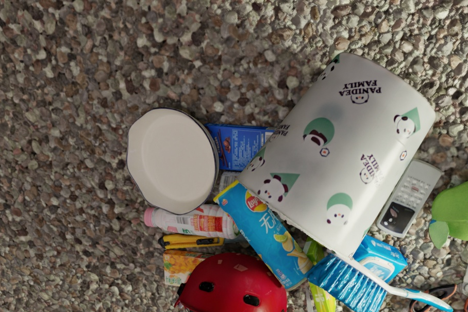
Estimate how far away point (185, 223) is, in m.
0.920
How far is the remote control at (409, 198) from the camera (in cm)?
86.4
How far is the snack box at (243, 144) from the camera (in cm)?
89.5
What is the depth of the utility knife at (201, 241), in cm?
99.0
